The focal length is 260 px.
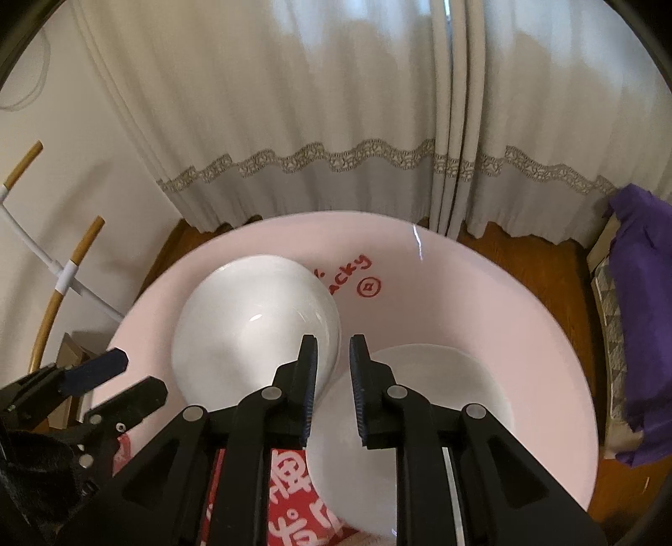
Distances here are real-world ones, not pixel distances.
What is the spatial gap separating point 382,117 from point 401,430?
84.8 cm

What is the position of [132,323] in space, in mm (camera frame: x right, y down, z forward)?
(-275, 60, 278)

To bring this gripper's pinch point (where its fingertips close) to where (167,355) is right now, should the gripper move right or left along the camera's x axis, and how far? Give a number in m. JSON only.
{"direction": "left", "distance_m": 0.185}

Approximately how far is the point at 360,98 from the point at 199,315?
77.5cm

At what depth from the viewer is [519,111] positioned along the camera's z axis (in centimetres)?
50.7

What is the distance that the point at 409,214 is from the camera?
1.000m

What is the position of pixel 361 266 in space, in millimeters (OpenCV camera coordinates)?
(30, -13, 250)

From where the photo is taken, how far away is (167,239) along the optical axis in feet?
4.592

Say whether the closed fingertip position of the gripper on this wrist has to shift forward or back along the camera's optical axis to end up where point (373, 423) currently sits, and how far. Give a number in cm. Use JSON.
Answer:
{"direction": "back", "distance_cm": 6.0}

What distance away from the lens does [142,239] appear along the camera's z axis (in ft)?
3.976

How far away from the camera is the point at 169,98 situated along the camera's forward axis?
2.212 feet

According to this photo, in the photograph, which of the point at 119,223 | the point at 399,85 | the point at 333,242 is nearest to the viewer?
the point at 333,242

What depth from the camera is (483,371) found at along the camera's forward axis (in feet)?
0.411

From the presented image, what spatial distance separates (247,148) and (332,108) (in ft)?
1.277

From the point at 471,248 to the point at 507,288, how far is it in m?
0.897

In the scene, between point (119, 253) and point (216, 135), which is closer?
point (216, 135)

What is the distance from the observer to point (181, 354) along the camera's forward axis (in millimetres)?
152

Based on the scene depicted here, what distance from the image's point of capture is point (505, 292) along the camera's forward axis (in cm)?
20.9

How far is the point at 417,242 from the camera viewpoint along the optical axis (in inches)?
10.12

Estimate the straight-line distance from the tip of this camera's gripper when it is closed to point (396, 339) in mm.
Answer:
95

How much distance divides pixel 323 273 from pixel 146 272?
1.521m

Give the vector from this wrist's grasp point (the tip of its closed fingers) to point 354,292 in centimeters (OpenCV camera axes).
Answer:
(2.1, -2.5, 10.8)

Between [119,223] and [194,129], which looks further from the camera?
[119,223]

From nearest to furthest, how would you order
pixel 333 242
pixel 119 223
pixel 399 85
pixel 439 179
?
pixel 333 242, pixel 399 85, pixel 439 179, pixel 119 223

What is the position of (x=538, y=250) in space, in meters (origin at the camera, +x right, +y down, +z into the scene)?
(0.967, -0.137, 0.918)

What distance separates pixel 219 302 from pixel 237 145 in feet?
3.057

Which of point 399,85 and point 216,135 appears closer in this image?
point 399,85
